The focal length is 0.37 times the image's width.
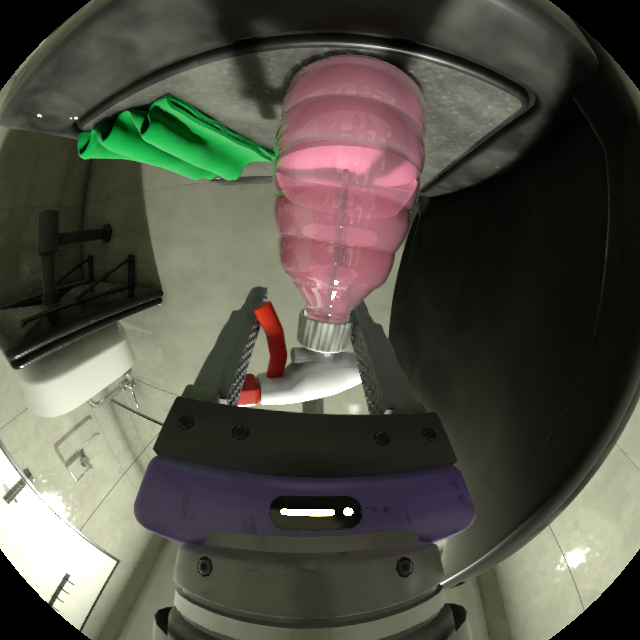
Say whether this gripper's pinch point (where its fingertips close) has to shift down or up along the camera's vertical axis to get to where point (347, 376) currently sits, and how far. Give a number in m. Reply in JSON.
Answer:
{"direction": "down", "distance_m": 0.050}

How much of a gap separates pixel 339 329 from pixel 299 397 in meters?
0.05

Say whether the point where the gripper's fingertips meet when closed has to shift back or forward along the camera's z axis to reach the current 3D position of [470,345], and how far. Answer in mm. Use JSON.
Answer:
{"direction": "forward", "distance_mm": 41}

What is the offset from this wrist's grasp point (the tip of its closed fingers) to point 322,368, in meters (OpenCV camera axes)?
(0.011, 0.043, -0.025)

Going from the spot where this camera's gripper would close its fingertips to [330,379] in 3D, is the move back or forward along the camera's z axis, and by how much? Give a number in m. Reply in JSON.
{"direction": "back", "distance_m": 0.020}

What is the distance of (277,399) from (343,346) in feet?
0.17

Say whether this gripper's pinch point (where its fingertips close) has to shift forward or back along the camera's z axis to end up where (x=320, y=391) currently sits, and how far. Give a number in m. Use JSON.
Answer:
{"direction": "back", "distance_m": 0.020}

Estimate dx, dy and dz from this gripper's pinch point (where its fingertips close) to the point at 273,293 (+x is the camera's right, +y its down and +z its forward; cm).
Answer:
(-9.1, -4.4, 33.3)

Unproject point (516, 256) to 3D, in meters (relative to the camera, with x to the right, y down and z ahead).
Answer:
(0.154, -0.050, 0.136)

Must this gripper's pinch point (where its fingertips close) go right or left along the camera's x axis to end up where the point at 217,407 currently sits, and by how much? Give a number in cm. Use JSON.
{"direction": "left", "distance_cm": 1.9}

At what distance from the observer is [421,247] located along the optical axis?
0.33m

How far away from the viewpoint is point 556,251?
8.3cm

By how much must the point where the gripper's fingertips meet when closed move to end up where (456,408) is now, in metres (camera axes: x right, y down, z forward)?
(0.162, 0.112, 0.055)

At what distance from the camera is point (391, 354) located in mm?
109

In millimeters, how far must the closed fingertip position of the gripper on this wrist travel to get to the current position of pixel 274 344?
48

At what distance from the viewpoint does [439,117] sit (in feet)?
0.34

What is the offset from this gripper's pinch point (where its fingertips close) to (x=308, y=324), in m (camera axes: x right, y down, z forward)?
(0.003, 0.015, -0.036)

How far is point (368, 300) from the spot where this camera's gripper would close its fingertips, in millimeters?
339

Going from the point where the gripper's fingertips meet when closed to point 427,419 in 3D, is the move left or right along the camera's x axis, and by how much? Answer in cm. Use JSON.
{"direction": "right", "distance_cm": 4.2}

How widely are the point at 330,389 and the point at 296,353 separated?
0.04m
